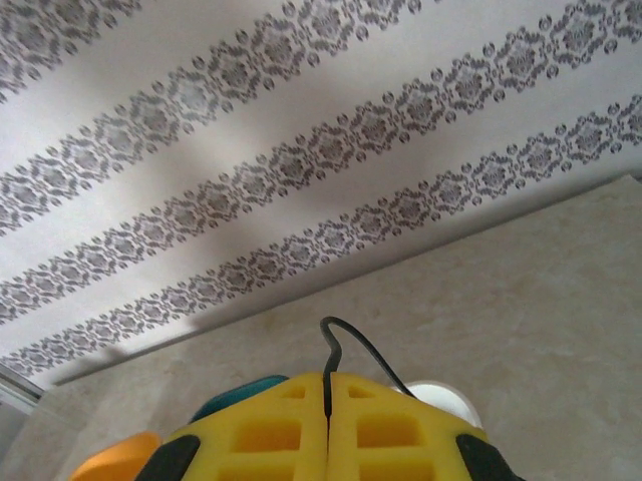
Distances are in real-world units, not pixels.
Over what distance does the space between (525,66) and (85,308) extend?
2.506ft

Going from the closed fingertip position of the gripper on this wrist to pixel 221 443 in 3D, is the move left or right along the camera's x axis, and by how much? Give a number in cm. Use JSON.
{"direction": "left", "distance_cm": 1.6}

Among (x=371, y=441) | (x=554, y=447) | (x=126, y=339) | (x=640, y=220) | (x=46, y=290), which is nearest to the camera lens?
(x=371, y=441)

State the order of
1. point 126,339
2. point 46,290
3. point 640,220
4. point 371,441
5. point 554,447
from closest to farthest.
point 371,441 → point 554,447 → point 640,220 → point 46,290 → point 126,339

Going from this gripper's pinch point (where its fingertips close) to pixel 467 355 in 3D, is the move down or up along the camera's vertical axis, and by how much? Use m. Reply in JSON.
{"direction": "down", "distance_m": 0.088}

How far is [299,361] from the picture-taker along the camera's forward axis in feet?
1.797

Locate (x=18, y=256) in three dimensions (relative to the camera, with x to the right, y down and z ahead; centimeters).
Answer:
(-48.2, 1.8, 62.1)

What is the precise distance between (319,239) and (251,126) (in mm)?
195

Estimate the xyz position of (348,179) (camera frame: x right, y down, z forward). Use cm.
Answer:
(3.7, -8.8, 53.8)

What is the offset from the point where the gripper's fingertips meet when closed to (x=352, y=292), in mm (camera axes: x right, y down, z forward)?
(47, 36, 506)

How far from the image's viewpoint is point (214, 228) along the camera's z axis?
1.933 ft

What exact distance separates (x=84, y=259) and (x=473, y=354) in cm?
58.8

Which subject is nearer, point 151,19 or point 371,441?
point 371,441

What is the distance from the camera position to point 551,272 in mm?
463

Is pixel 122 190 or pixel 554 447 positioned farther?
pixel 122 190

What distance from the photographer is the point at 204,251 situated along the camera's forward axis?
24.19 inches

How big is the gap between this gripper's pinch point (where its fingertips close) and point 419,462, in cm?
3.8

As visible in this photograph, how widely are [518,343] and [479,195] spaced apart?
0.216 meters

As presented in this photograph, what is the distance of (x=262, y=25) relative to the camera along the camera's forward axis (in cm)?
42.5

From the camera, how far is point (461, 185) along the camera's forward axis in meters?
0.539

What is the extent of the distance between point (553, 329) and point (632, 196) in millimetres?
218

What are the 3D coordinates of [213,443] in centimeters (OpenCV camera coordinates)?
(-1.7, 3.1, 6.2)

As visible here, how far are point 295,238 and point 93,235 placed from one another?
308 mm

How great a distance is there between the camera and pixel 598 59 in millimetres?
439

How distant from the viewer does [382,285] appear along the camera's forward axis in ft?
1.905

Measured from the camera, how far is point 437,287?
0.528m

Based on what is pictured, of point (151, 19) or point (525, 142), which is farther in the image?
point (525, 142)
